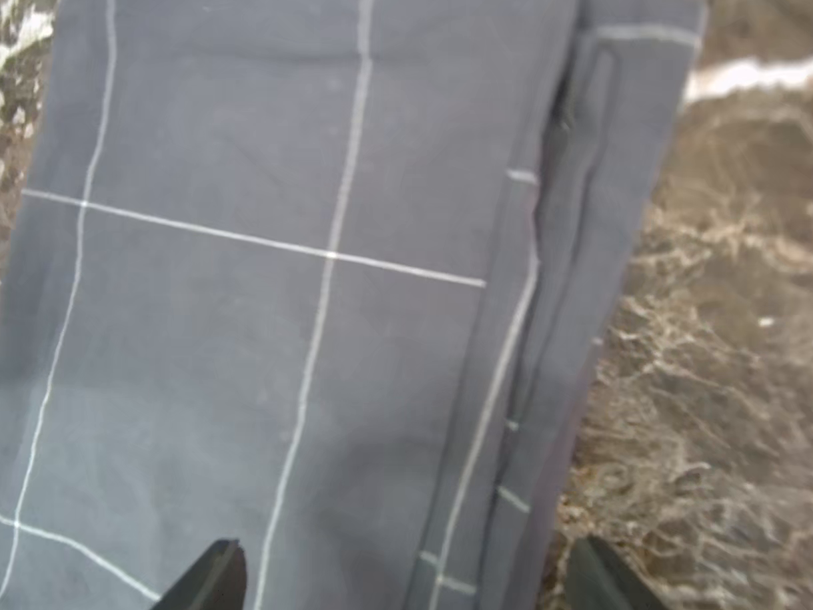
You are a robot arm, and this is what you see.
(1) Relative move from jaws to the pillowcase at x=250, y=187?
Solution: Left: 4.4cm / up: 6.0cm / forward: 6.6cm
